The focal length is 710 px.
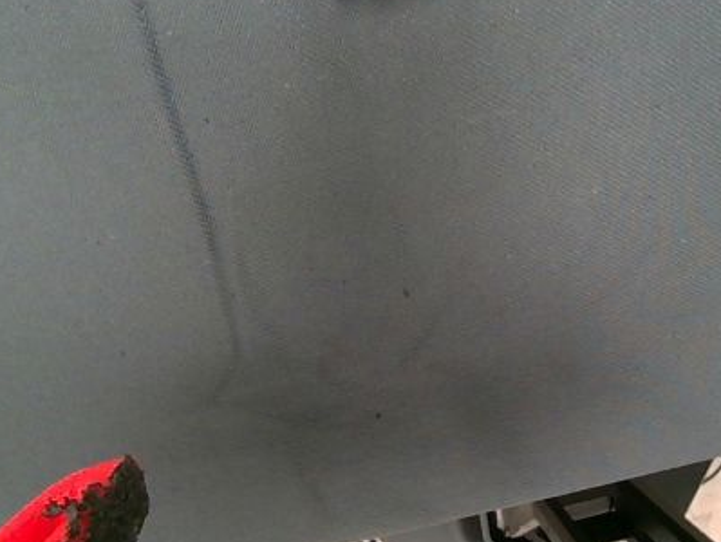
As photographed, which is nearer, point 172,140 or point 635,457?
point 172,140

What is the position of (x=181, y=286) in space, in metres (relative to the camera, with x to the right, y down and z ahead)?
(-0.044, 0.004, 0.181)

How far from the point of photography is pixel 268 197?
175mm

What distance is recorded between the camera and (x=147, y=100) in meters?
0.17

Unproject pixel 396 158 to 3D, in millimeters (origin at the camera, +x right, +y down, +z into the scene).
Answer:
(9, -27, 174)

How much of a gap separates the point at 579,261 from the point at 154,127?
0.11m

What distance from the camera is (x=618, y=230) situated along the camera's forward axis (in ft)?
0.60

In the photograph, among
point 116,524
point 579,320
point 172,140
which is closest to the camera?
point 116,524

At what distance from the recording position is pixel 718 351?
19.8cm

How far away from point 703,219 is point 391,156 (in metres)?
0.09

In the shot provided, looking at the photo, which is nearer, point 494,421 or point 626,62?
point 626,62

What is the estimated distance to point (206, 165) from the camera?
0.563 feet

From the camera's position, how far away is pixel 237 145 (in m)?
0.17

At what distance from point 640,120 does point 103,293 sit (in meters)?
0.14

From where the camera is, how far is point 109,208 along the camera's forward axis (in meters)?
0.17

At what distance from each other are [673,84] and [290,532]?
163mm

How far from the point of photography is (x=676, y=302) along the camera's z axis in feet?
0.63

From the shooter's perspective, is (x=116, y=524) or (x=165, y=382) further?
(x=165, y=382)

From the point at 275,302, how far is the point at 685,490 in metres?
0.84

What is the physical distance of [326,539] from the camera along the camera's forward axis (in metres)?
0.21

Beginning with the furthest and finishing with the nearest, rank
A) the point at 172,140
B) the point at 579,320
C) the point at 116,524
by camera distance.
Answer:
1. the point at 579,320
2. the point at 172,140
3. the point at 116,524

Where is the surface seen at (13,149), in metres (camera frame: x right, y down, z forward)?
(-0.077, -0.027, 0.168)
